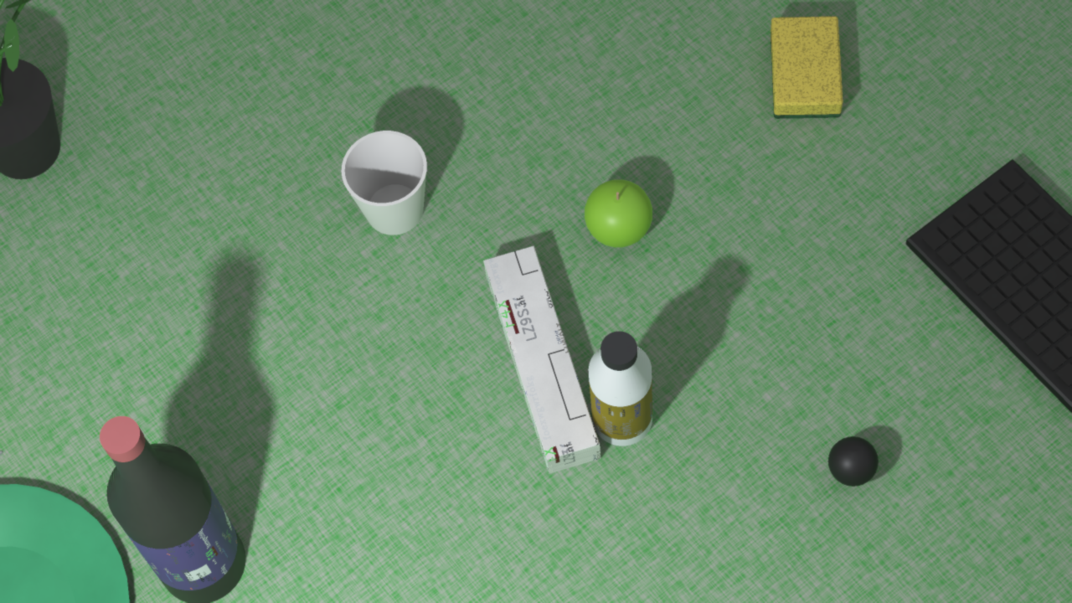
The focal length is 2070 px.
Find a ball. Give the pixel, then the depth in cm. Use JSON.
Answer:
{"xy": [852, 461], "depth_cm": 176.0}

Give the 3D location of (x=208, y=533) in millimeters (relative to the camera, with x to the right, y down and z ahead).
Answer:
(-263, 187, 1671)

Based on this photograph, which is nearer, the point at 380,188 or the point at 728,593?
the point at 728,593

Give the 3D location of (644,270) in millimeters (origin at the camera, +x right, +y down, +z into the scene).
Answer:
(99, -28, 1893)

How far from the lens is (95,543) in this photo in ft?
5.877

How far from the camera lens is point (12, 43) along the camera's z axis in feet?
6.050

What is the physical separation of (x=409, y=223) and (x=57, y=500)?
15.79 inches

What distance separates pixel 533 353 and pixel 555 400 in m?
0.049

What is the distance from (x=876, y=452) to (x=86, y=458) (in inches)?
27.35

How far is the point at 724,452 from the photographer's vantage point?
1814 millimetres

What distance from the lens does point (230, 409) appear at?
1.858 meters

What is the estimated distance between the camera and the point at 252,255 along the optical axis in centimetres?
192.3

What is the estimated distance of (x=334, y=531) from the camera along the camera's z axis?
1.804 meters

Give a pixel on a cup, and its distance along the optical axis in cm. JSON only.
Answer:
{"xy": [387, 180], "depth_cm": 193.5}

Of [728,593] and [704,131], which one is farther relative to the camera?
[704,131]

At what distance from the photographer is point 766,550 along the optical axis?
5.820ft

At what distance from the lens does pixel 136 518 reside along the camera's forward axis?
63.16 inches

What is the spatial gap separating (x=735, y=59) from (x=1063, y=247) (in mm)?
357
